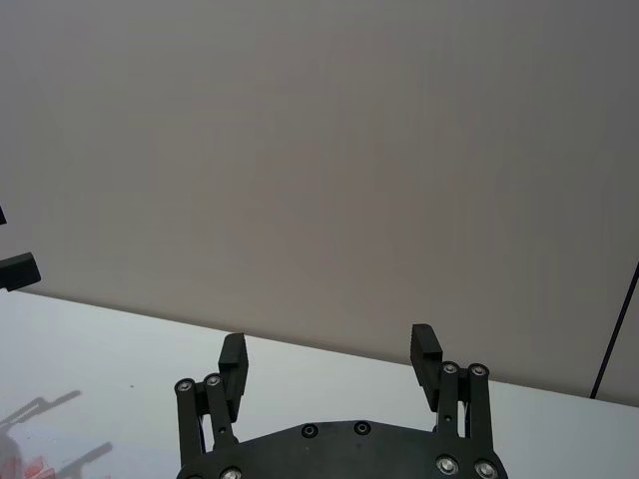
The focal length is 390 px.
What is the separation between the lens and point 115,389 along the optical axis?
381 mm

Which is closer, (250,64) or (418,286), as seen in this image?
(250,64)

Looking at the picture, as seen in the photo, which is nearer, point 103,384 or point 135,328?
point 103,384

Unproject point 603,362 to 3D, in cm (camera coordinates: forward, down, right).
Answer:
(42.1, 13.4, 30.6)

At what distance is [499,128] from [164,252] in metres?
0.398

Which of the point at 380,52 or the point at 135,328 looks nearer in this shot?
the point at 380,52

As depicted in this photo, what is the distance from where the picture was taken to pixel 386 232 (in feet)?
1.371

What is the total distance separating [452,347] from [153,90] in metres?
0.436

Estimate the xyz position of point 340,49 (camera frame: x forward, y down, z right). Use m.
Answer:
(0.360, -0.176, 0.018)

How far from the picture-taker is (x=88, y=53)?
40.9 cm

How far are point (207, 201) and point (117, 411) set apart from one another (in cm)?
22.8

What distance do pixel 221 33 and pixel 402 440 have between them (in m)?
0.392

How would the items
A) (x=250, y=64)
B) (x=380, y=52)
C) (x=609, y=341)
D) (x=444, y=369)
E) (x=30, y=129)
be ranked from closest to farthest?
(x=444, y=369) < (x=380, y=52) < (x=250, y=64) < (x=609, y=341) < (x=30, y=129)

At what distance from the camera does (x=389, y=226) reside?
0.415 m

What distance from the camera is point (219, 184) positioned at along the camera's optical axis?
1.430 feet

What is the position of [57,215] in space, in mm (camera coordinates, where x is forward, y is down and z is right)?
(495, -31, -337)

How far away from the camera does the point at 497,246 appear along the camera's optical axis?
40.1 centimetres

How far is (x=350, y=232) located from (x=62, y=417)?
32.3 cm

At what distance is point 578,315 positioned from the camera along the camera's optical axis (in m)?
0.408

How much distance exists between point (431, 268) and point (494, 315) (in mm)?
88

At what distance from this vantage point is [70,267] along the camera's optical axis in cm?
52.0

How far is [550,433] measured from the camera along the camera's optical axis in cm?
36.3

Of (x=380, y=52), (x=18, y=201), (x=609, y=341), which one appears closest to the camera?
(x=380, y=52)
